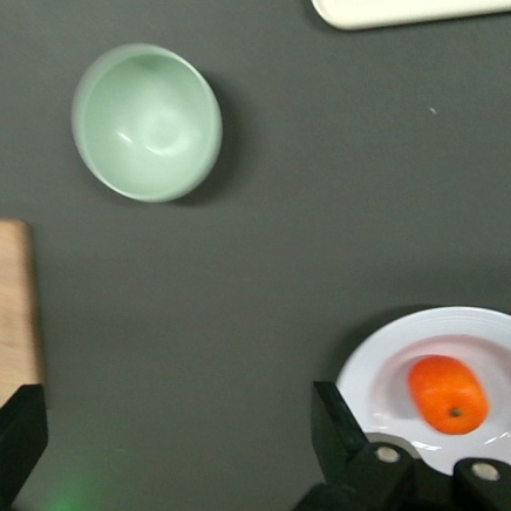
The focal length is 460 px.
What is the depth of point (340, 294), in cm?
46.1
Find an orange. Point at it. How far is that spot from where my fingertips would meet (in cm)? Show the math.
Where the fingertips would meet: at (180, 412), depth ≈ 16.4 cm
Orange: at (448, 394), depth ≈ 40.5 cm
Ahead = object depth − fingertip depth = 40.5 − 16.4 = 24.1 cm
Right of the fingertips ≈ 22.6 cm
Down from the fingertips ≈ 7.6 cm
Straight-line distance = √(ahead² + right² + down²) = √(24.1² + 22.6² + 7.6²) = 33.9 cm
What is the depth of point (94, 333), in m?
0.529
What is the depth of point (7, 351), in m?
0.545
